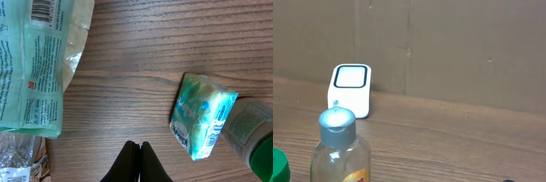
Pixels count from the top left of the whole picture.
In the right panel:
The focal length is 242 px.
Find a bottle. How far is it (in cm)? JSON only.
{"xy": [343, 178], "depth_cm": 20.9}
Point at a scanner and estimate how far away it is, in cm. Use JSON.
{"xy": [350, 89], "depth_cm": 52.0}
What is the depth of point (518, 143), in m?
0.450
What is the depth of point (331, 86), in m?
0.528
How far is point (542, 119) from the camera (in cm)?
53.5
